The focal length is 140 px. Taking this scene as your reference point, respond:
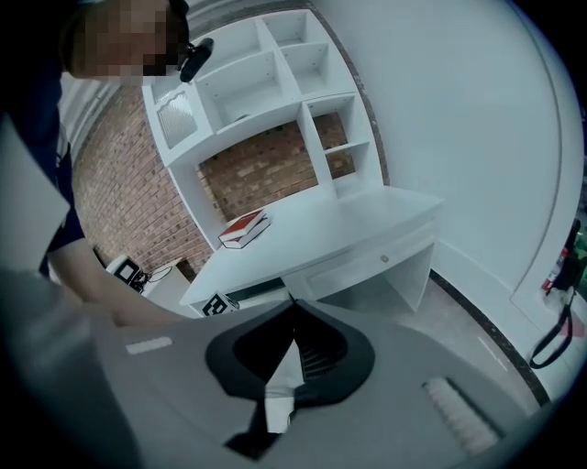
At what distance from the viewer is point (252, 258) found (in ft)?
1.59

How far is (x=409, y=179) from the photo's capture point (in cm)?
72.7

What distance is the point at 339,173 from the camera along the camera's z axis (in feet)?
2.98

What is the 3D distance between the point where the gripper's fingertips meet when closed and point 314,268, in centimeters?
28.6

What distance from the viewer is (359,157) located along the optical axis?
28.07 inches

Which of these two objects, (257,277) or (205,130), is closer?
(257,277)

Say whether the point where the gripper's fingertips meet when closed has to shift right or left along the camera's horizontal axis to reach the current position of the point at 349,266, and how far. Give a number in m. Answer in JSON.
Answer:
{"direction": "right", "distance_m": 0.168}

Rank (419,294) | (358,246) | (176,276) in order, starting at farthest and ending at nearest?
(176,276)
(419,294)
(358,246)

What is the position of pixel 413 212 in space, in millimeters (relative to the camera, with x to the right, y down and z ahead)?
(380, -59, 371)

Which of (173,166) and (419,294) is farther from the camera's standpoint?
(419,294)

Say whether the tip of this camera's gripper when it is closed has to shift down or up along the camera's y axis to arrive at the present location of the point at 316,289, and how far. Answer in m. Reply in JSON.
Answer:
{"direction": "down", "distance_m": 0.130}

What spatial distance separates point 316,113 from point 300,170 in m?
0.36

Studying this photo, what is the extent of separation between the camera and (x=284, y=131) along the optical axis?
758mm

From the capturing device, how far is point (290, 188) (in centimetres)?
90.8

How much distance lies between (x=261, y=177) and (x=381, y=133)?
2.931 feet

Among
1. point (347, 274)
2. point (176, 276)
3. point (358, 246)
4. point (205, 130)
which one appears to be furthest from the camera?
point (176, 276)

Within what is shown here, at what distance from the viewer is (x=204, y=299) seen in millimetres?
367

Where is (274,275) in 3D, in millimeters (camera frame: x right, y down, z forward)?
(-59, 123, 374)

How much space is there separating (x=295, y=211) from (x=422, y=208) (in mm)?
590

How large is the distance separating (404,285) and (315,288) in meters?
0.69

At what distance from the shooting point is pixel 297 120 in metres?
0.66

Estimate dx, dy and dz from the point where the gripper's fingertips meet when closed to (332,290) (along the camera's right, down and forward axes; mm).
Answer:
(126, 143, 321)

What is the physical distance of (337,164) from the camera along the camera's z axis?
34.69 inches

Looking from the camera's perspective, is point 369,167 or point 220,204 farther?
point 220,204

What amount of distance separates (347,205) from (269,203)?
0.54 meters

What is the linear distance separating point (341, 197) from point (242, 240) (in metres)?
0.54

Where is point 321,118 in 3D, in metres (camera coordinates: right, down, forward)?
(0.165, -0.731, 0.748)
